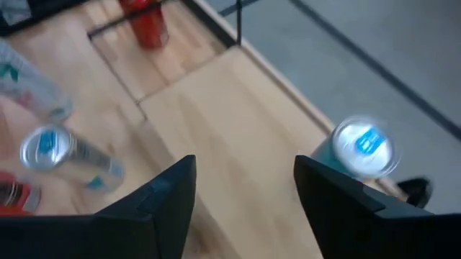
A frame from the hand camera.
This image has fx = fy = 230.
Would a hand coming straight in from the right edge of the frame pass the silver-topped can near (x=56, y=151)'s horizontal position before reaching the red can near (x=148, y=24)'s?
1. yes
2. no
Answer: 2.
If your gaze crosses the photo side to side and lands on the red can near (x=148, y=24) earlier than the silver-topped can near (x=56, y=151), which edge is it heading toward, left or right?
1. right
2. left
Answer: 2.
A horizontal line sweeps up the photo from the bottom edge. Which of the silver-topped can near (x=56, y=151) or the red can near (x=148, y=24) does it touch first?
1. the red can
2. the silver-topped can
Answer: 2.
